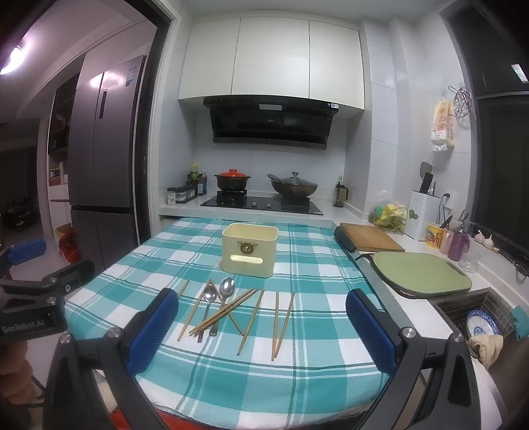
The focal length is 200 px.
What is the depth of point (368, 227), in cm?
91.4
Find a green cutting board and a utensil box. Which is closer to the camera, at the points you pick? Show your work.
Green cutting board: at (419, 275), depth ≈ 47.2 cm
Utensil box: at (248, 245), depth ≈ 57.4 cm
Compare the depths: 47.2 < 57.4
Closer: green cutting board
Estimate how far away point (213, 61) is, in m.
1.003
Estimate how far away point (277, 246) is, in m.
0.837
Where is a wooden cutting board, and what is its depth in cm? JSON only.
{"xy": [368, 237], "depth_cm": 76.7}
